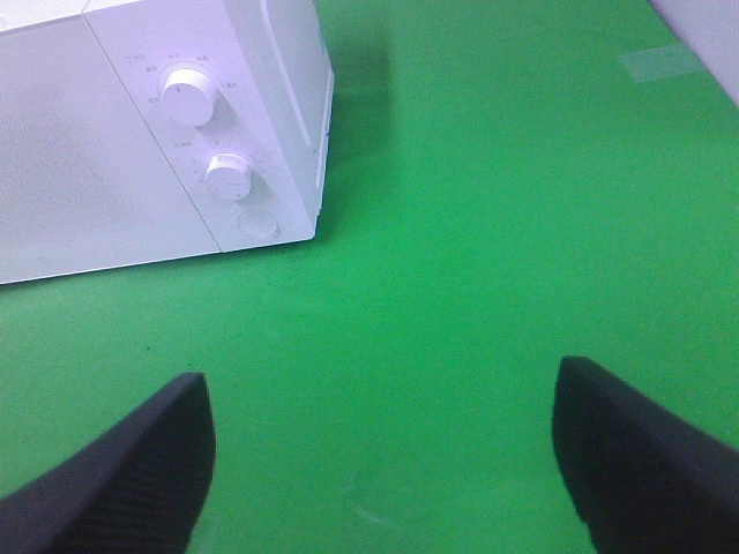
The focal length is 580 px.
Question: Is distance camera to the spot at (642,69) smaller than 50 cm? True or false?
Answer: false

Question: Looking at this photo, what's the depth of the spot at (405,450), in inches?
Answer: 15 in

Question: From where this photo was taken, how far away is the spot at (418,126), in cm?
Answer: 65 cm

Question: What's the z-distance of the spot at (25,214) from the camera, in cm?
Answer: 51 cm

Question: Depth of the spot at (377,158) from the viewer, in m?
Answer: 0.62 m

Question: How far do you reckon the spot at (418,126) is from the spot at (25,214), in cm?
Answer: 40 cm

